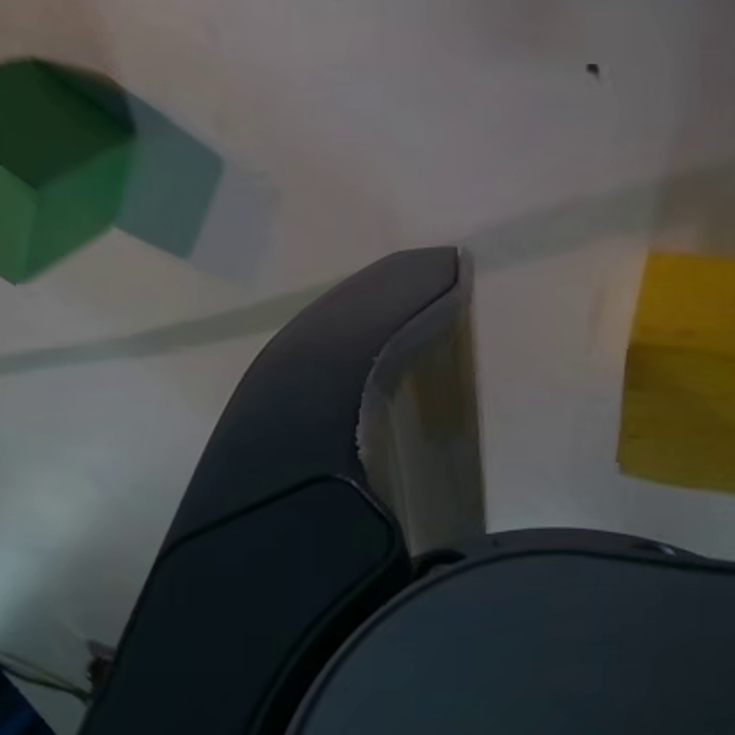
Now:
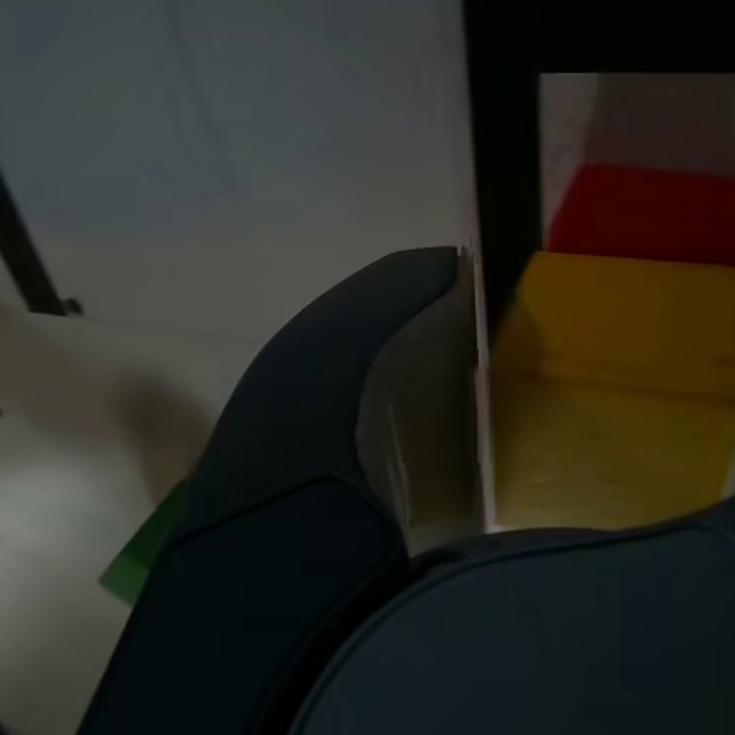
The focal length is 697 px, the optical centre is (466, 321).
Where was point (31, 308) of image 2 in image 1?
out of view
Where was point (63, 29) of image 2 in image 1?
out of view
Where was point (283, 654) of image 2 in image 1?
on the gripper
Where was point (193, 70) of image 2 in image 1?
out of view
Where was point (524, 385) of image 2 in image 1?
moved
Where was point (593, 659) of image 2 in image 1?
on the gripper
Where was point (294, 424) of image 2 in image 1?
on the gripper
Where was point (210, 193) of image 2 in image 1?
out of view
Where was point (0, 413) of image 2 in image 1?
out of view
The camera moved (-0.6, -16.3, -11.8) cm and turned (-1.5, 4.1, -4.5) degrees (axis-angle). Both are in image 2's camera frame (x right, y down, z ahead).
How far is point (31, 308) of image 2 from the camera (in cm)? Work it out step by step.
Same point in image 1: out of view, so can't triangulate
Depth by eye ≈ 27.2 cm
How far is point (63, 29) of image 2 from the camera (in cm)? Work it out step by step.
Same point in image 1: out of view, so can't triangulate
Depth by eye ≈ 19.7 cm
